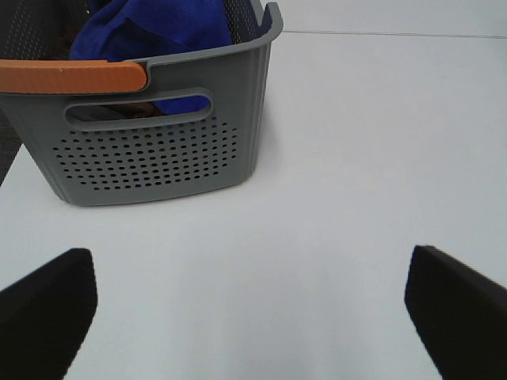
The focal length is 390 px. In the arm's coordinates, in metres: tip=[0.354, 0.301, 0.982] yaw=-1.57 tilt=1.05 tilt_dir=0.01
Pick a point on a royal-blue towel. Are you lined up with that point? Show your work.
Royal-blue towel: at (150, 28)
Going straight down, the gripper lands: below the picture
Error right in the picture ~ -0.115 m
Error up in the picture ~ 0.366 m
Picture right, in the arm's axes = (cos(yaw), sin(yaw)) = (cos(-1.57), sin(-1.57)) = (0.001, -1.000)
Picture up, in the arm's axes = (-sin(yaw), cos(yaw)) = (1.000, 0.001)
Move = error right * picture right + error up * picture up = -0.115 * (0.001, -1.000) + 0.366 * (1.000, 0.001) = (0.366, 0.115) m
Goal = tip + move = (0.354, 0.301) + (0.366, 0.115) = (0.720, 0.416) m
Length of the move = sqrt(0.366**2 + 0.115**2) = 0.384 m
Lined up (within 0.02 m)? 0.384 >= 0.02, so no
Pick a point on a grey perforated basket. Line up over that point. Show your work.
Grey perforated basket: at (158, 150)
Going straight down, the gripper lands: below the picture
Error right in the picture ~ -0.087 m
Error up in the picture ~ 0.205 m
Picture right, in the arm's axes = (cos(yaw), sin(yaw)) = (cos(-1.57), sin(-1.57)) = (0.001, -1.000)
Picture up, in the arm's axes = (-sin(yaw), cos(yaw)) = (1.000, 0.001)
Move = error right * picture right + error up * picture up = -0.087 * (0.001, -1.000) + 0.205 * (1.000, 0.001) = (0.205, 0.087) m
Goal = tip + move = (0.354, 0.301) + (0.205, 0.087) = (0.559, 0.388) m
Length of the move = sqrt(0.205**2 + 0.087**2) = 0.223 m
Lined up before the move (within 0.02 m)? 0.223 >= 0.02, so no
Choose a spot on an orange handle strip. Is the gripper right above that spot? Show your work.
Orange handle strip: at (71, 77)
Going straight down, the gripper lands: below the picture
Error right in the picture ~ -0.133 m
Error up in the picture ~ 0.188 m
Picture right, in the arm's axes = (cos(yaw), sin(yaw)) = (cos(-1.57), sin(-1.57)) = (0.001, -1.000)
Picture up, in the arm's axes = (-sin(yaw), cos(yaw)) = (1.000, 0.001)
Move = error right * picture right + error up * picture up = -0.133 * (0.001, -1.000) + 0.188 * (1.000, 0.001) = (0.188, 0.133) m
Goal = tip + move = (0.354, 0.301) + (0.188, 0.133) = (0.542, 0.434) m
Length of the move = sqrt(0.188**2 + 0.133**2) = 0.230 m
Lined up (within 0.02 m)? 0.230 >= 0.02, so no
